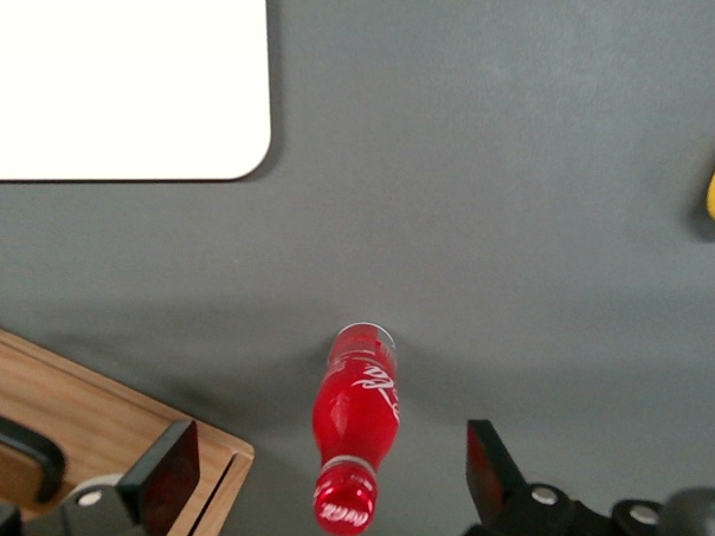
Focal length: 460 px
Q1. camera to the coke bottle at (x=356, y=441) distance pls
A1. That's 23.7 centimeters.

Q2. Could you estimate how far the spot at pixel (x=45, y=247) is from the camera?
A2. Looks like 37.0 centimeters.

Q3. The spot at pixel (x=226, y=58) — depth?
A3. I'd estimate 33.5 centimeters.

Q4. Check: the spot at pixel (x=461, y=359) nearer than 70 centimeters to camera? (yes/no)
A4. yes

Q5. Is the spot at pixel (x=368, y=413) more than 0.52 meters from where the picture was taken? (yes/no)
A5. no

